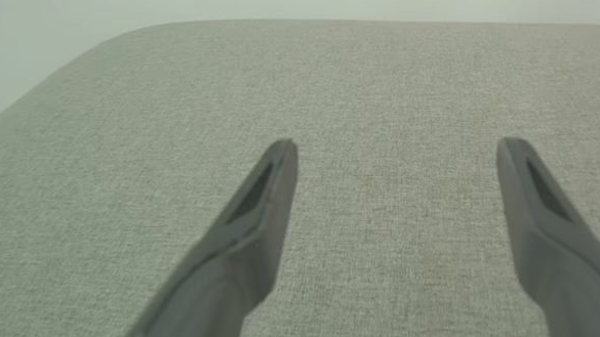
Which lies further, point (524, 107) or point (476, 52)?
point (476, 52)

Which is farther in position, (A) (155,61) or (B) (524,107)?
(A) (155,61)

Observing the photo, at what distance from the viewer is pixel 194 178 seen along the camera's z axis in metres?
0.292

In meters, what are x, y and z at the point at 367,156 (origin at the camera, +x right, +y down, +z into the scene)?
(0.039, -0.007, 0.283)

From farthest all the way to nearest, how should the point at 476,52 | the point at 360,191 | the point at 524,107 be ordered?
the point at 476,52 → the point at 524,107 → the point at 360,191

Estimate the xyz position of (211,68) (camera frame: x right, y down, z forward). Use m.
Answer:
(-0.068, -0.080, 0.408)

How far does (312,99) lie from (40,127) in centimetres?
19.2

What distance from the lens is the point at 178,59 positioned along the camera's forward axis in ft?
1.426

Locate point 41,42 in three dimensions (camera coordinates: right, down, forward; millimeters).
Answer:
(-359, -179, 753)

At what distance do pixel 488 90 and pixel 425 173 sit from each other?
9.9 centimetres

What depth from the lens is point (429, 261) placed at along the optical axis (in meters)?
0.223

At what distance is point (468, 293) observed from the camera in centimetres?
20.8

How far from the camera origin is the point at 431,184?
25.7 centimetres

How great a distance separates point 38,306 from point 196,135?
127mm

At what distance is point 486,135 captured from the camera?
0.281 meters

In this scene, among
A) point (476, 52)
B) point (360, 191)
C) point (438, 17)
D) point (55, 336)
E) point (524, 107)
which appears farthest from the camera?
point (438, 17)

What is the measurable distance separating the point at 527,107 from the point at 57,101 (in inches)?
13.55

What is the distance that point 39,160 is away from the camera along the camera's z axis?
34.0cm

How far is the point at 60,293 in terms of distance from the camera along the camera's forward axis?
24.8cm

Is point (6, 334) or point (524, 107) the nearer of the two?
point (6, 334)

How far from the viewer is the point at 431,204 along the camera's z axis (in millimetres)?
247

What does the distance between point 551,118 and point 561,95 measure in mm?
32

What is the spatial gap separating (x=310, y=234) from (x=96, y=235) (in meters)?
0.110
